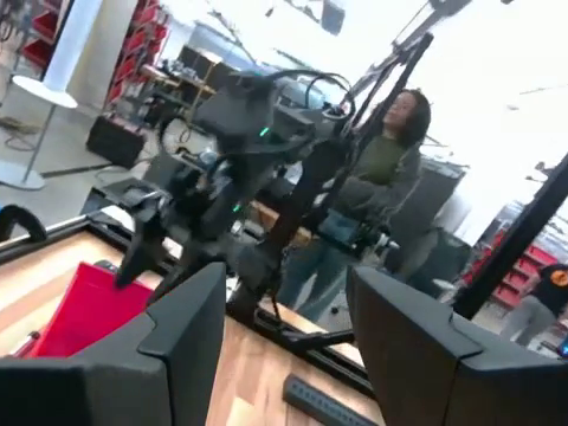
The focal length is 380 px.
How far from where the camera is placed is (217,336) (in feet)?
0.298

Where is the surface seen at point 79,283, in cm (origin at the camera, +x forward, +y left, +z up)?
(48.8, 27.1, -9.3)

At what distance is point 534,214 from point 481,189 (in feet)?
11.349

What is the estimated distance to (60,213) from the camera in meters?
2.469

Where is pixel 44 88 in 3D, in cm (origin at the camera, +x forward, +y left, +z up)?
(242.9, 159.5, 83.2)

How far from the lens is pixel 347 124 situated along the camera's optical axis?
1.998ft

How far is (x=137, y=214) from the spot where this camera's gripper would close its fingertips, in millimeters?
322

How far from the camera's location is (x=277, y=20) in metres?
4.518

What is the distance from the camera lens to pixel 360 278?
0.097 m

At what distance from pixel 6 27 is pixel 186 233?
4.656 metres

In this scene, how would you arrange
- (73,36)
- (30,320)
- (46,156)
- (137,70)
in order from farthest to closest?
(137,70) → (46,156) → (73,36) → (30,320)

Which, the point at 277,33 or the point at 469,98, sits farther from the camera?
the point at 277,33

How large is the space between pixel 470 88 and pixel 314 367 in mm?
3831

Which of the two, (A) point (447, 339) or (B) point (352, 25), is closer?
(A) point (447, 339)

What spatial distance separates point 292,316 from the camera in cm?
91.9

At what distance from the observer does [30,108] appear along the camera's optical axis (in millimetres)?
3899

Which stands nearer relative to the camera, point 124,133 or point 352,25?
point 124,133

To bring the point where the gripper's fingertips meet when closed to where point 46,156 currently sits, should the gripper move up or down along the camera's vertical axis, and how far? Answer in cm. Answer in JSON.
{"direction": "up", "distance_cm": 50.4}

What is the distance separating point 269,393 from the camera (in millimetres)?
628

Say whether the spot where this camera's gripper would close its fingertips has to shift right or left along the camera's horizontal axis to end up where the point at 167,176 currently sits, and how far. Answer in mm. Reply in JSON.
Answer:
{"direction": "left", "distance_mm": 109}

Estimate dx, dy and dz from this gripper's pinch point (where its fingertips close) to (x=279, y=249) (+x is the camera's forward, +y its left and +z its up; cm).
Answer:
(61.3, 1.1, -4.8)

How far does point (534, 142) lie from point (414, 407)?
4.489m

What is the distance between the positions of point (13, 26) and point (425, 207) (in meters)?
4.466

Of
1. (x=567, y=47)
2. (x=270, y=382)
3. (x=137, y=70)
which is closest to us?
(x=270, y=382)

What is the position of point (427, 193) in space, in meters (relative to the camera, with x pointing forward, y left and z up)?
(3.584, -1.300, 0.178)

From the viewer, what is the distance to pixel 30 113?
3762 mm

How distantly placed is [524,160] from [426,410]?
445.4cm
